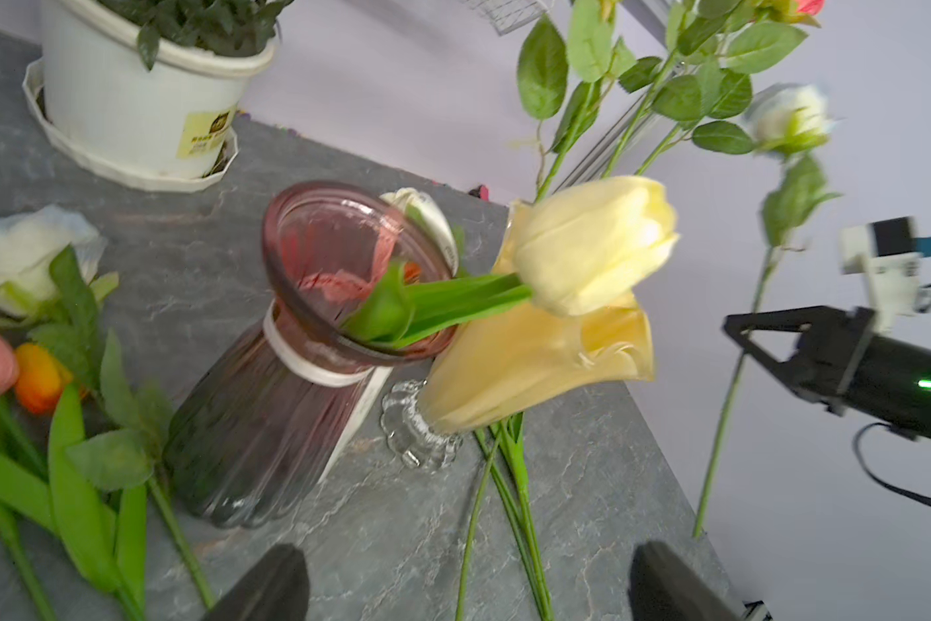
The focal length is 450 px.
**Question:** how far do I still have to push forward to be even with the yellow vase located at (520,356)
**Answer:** ~19.8 centimetres

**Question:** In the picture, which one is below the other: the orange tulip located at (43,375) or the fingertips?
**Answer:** the fingertips

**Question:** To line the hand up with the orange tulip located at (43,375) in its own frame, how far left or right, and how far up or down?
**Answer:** 24.4 centimetres to the left; 5.9 centimetres down

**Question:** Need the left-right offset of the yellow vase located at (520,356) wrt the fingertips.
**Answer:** 4.0 centimetres to the right

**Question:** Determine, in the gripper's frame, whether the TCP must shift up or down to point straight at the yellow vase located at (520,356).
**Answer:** down

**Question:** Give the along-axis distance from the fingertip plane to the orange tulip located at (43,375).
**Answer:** ~15.4 centimetres

